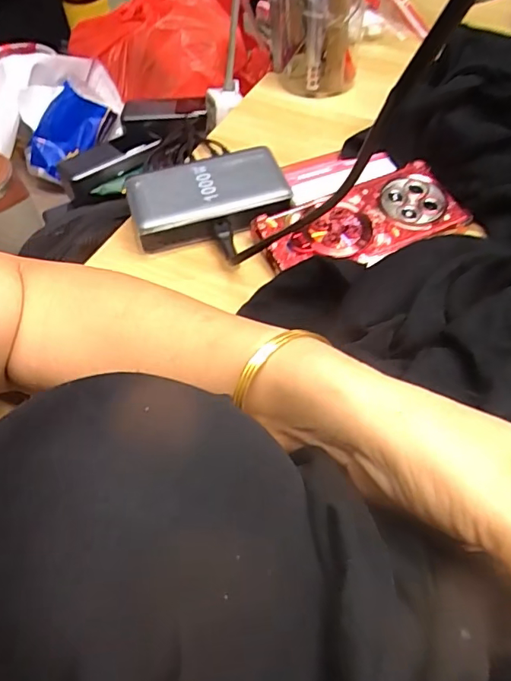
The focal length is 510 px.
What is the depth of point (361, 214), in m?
0.40
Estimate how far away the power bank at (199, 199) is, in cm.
42.6
